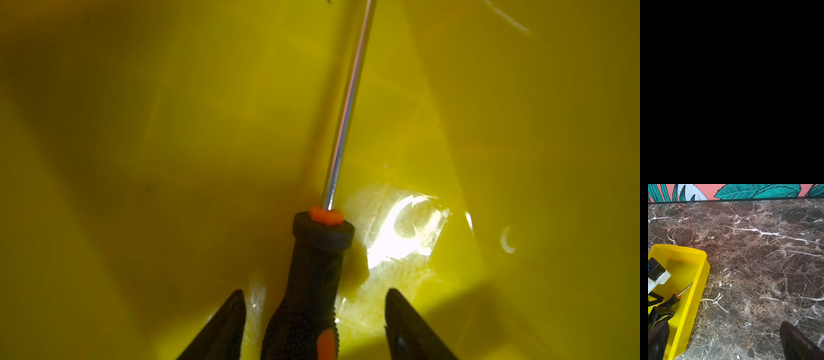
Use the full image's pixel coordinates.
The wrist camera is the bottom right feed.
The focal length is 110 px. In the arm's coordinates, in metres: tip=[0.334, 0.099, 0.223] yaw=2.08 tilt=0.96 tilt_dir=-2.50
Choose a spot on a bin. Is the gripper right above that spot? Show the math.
Bin: pixel (699, 281)
Going straight down, the gripper lands at: (738, 325)
Gap right in the image ≈ -0.084 m
Gap up in the image ≈ 0.088 m
Image right, in the arm's axes = (cos(yaw), sin(yaw)) = (cos(2.08), sin(2.08)) = (-0.487, 0.873)
Image up, in the arm's axes = (-sin(yaw), cos(yaw)) = (-0.873, -0.487)
Move = gap right * image right + gap up * image up = -0.084 * (-0.487, 0.873) + 0.088 * (-0.873, -0.487) = (-0.036, -0.116) m
Target = tip + move = (0.334, 0.099) + (-0.036, -0.116) = (0.298, -0.017) m
Distance to move = sqrt((-0.036)^2 + (-0.116)^2) = 0.121 m
Lined up (within 0.02 m)? 0.121 >= 0.02, so no
